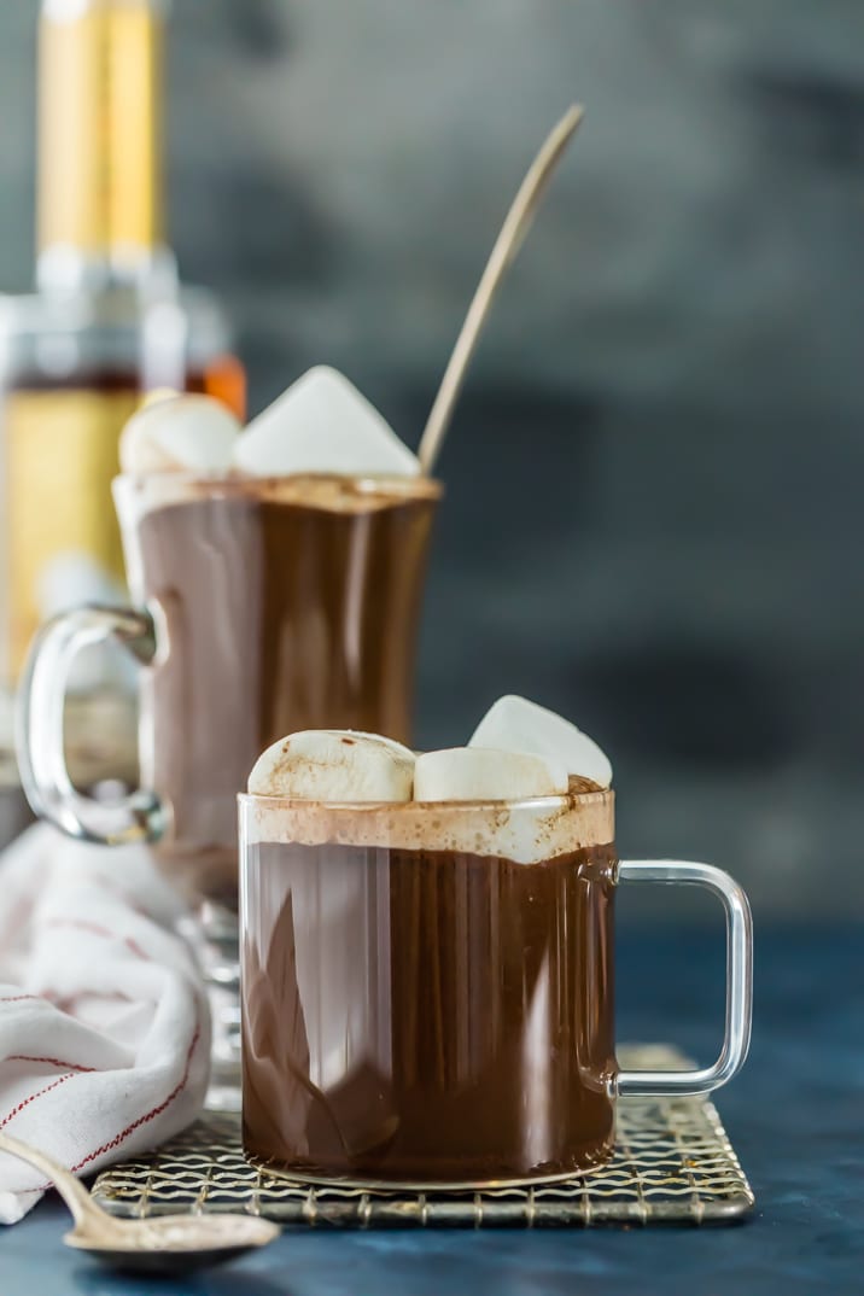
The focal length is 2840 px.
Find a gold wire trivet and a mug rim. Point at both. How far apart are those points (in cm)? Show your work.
Gold wire trivet: pixel (620, 1190), depth ≈ 57.5 cm
Mug rim: pixel (428, 805), depth ≈ 56.4 cm
Offset in the image plane ≈ 8.8 cm
Depth offset = 57.5 - 56.4 = 1.1 cm
Distance = sqrt(offset in the image plane^2 + depth offset^2) = sqrt(8.8^2 + 1.1^2) = 8.9 cm
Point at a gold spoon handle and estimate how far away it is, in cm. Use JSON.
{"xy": [492, 282], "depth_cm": 70.6}
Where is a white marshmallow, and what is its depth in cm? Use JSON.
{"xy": [322, 433], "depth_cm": 69.0}
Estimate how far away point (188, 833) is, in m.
0.689
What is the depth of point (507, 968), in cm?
57.0
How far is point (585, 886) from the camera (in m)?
0.584
